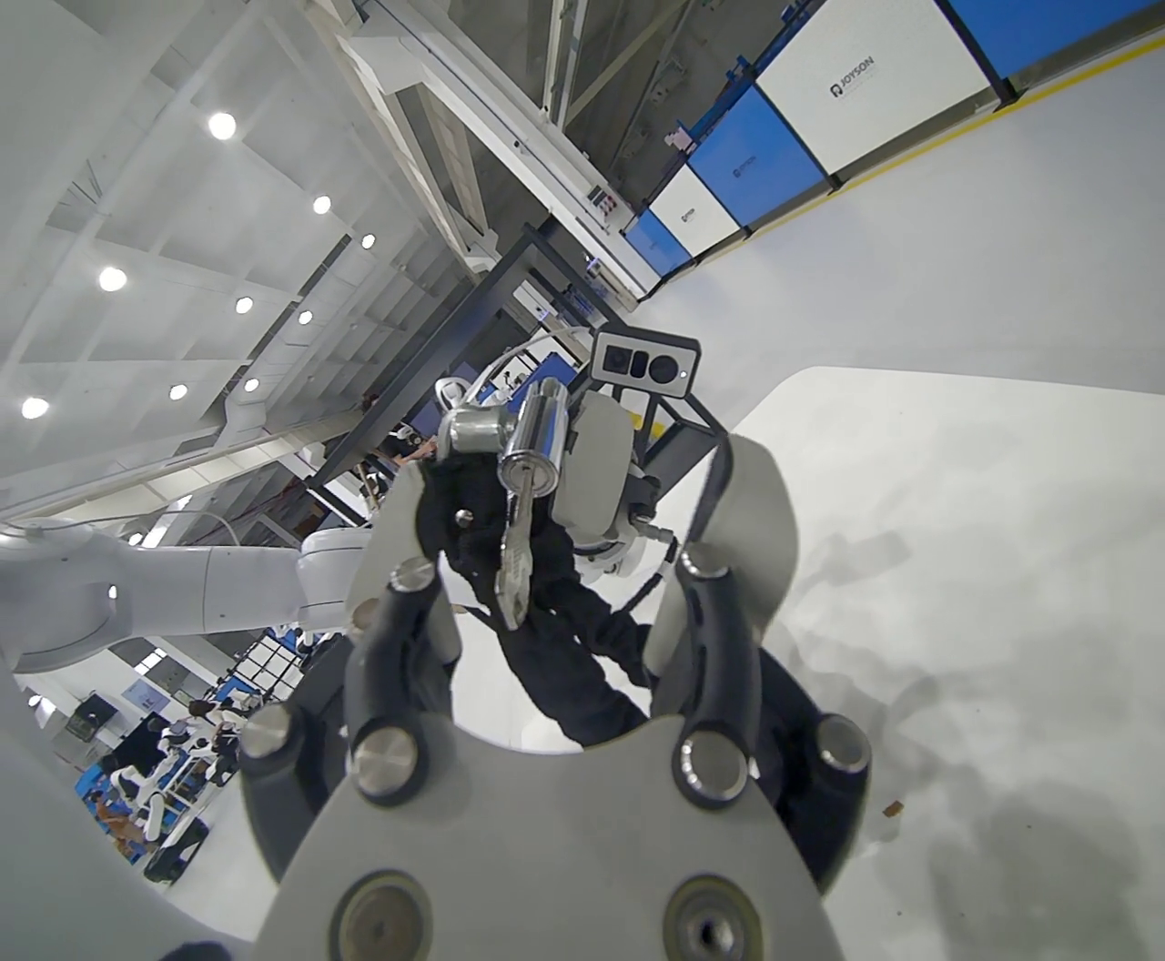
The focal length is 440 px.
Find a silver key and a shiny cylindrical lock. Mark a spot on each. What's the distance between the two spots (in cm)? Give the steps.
Silver key: pixel (515, 549), depth ≈ 13.1 cm
Shiny cylindrical lock: pixel (535, 449), depth ≈ 13.1 cm
Gap in the image plane ≈ 3.1 cm
Depth gap = 13.1 - 13.1 = 0.0 cm
Straight-line distance = √(gap in the image plane² + depth gap²) = √(3.1² + 0.0²) = 3.1 cm
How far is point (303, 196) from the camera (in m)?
4.555
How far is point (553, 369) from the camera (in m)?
2.147
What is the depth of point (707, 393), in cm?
267.8
